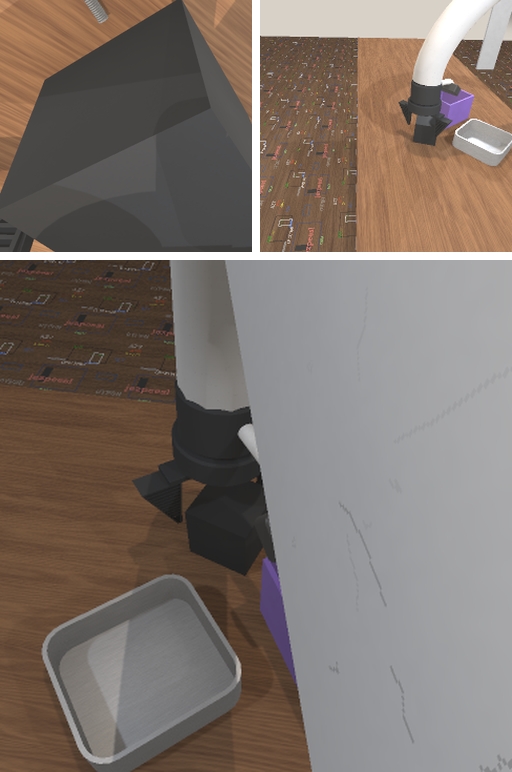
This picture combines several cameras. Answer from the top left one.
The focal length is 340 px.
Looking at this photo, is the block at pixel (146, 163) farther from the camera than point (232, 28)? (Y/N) N
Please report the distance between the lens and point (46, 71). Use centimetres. about 13.2 cm
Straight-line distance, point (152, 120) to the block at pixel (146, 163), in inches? about 0.4 in
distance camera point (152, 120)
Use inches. about 2.9 in
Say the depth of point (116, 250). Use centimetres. about 10.0 cm
